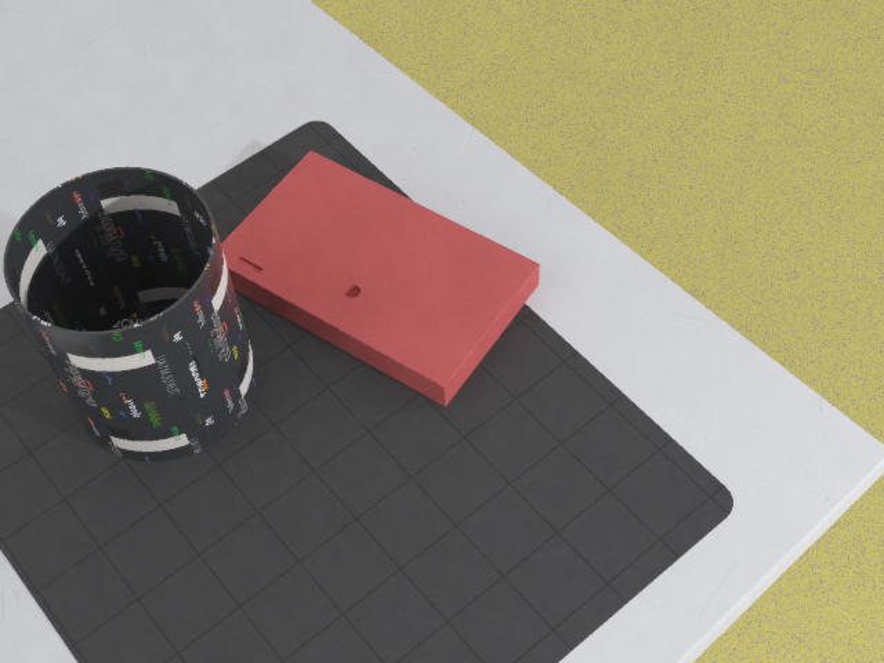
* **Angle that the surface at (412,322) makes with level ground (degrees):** 0
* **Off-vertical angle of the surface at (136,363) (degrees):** 0
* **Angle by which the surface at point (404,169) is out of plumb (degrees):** 90
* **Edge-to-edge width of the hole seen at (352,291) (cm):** 1.0
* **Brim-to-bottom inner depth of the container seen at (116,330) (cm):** 12.8
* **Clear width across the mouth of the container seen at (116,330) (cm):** 10.8
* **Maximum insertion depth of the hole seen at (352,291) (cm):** 0.5
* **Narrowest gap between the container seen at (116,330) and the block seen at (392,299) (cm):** 2.2
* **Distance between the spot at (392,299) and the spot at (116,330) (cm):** 19.6
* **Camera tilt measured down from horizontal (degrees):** 56
